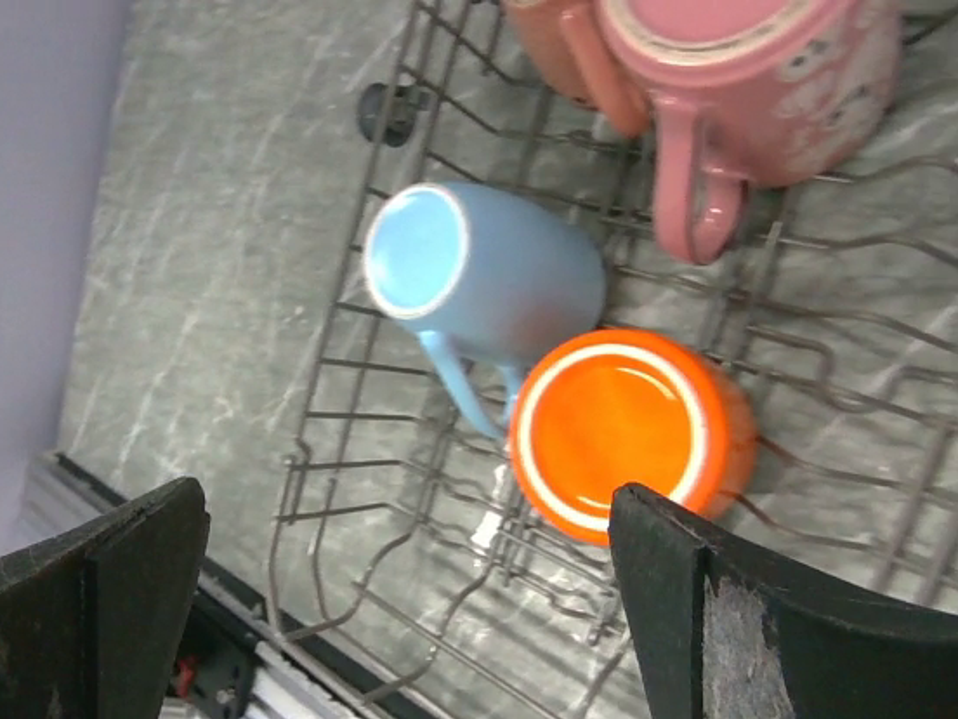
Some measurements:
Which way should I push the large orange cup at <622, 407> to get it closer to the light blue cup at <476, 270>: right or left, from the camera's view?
Left.
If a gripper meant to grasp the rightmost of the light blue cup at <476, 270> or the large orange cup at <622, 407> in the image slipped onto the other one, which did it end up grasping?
The light blue cup.
